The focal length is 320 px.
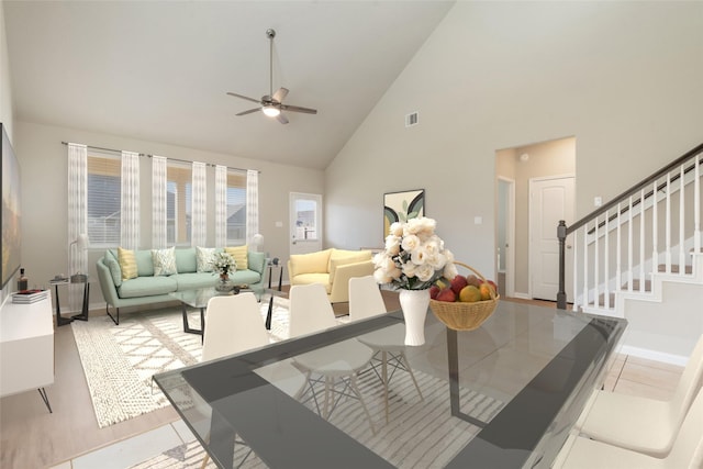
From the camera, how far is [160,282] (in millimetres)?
4496

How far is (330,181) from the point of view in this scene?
779cm

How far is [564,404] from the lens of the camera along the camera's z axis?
3.38 ft

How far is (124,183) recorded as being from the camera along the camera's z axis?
5.13 meters

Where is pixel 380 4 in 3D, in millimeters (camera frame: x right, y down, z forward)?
(415, -3274, 4629)

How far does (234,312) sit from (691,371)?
2000mm

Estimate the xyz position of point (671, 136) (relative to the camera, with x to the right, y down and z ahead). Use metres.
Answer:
(3.57, -1.09, 3.62)

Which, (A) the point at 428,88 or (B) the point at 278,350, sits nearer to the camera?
(B) the point at 278,350

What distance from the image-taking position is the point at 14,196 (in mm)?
2990

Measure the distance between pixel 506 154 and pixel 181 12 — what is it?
5.10 m

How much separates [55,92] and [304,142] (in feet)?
12.6

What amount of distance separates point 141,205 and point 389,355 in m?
5.44

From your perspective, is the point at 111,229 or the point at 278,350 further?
the point at 111,229

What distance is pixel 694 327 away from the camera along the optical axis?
2.79 metres

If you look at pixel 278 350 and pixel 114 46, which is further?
pixel 114 46

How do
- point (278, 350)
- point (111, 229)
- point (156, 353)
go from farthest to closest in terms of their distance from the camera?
point (111, 229) > point (156, 353) > point (278, 350)

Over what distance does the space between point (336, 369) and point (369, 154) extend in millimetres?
6012

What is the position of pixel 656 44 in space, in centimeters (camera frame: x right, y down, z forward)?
(349, -218, 371)

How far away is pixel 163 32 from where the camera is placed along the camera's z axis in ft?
12.8

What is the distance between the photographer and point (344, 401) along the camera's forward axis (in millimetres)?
1042

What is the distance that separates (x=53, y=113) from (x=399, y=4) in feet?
16.7

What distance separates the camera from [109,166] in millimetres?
5094

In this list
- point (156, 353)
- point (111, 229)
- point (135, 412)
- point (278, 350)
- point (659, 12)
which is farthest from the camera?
point (111, 229)
